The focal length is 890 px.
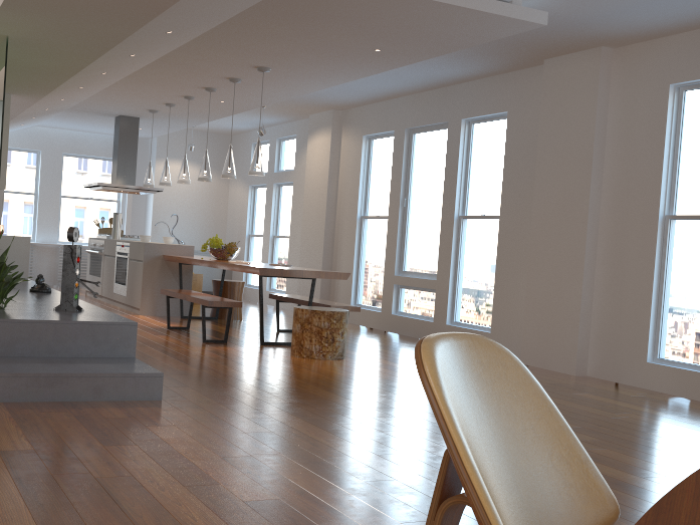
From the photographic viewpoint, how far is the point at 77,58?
22.8 ft

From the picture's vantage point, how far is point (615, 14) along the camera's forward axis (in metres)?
6.47

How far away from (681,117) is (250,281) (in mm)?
8453

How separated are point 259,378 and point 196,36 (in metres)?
2.89

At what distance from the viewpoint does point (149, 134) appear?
14.0 metres

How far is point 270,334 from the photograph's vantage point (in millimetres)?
8935

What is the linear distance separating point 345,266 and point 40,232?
5.71 m

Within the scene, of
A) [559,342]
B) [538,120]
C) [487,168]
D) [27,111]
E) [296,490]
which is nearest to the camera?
[296,490]

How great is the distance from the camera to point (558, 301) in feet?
25.1

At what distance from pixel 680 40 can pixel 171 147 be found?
9.39 meters

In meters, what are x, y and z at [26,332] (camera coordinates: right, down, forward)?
(-1.88, 0.41, 5.09)

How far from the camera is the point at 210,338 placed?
816cm

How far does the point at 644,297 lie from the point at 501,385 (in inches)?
212

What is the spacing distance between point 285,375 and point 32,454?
9.21 ft

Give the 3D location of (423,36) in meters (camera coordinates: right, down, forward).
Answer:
(0.54, -1.68, 6.68)

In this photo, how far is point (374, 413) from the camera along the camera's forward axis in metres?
5.01

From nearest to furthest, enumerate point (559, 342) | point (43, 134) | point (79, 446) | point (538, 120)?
point (79, 446) < point (559, 342) < point (538, 120) < point (43, 134)

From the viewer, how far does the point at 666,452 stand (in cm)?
457

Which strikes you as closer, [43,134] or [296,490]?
[296,490]

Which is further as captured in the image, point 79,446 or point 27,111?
point 27,111

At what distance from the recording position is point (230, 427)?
170 inches

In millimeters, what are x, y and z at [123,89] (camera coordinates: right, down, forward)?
(-2547, -1939, 9901)

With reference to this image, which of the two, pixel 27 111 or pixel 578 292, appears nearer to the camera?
pixel 578 292
